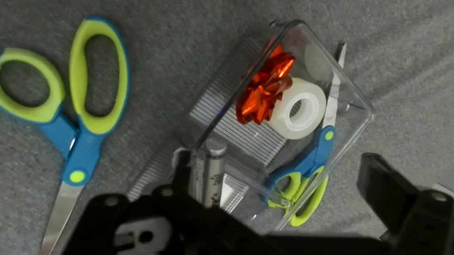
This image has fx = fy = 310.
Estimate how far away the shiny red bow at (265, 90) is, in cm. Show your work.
Physical span: about 6.8 cm
Edges: (243, 124), (291, 54)
Span in pixels = sqrt((291 - 243)^2 + (124 - 54)^2) = 85 px
Depth = focal length * physical span / span in pixels = 310 * 6.8 / 85 = 24.8 cm
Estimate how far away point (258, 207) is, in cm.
33.8
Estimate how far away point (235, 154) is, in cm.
29.7
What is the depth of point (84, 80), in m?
0.206
